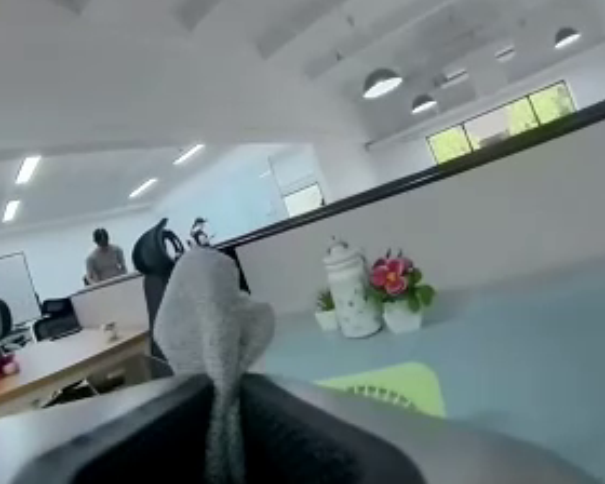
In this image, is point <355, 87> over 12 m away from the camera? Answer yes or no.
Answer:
No
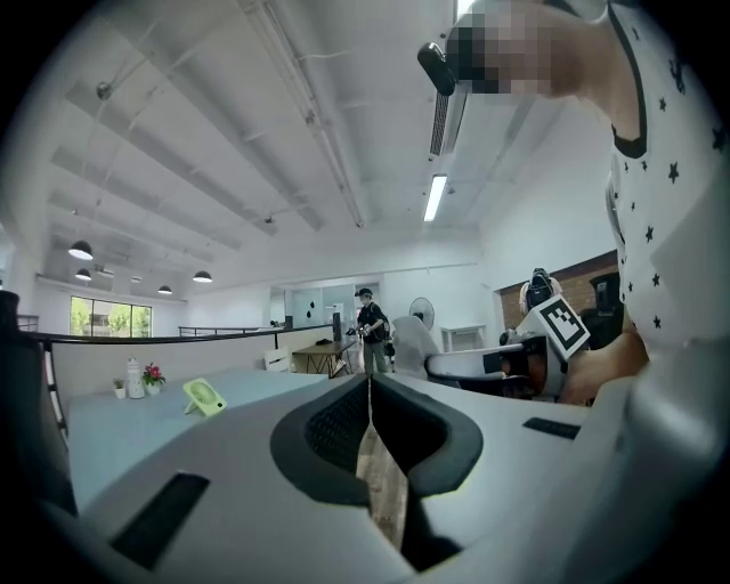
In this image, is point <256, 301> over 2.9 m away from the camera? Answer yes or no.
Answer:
Yes
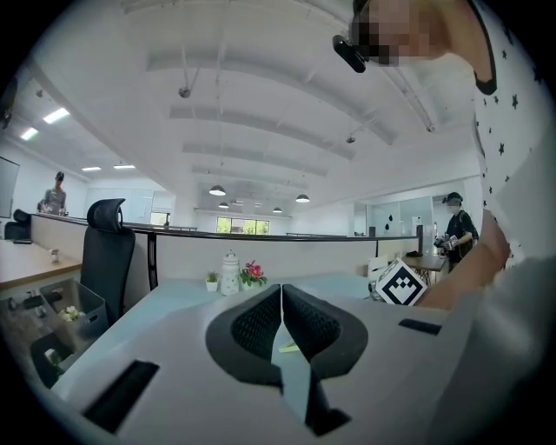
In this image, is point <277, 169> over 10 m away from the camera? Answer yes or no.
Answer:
No
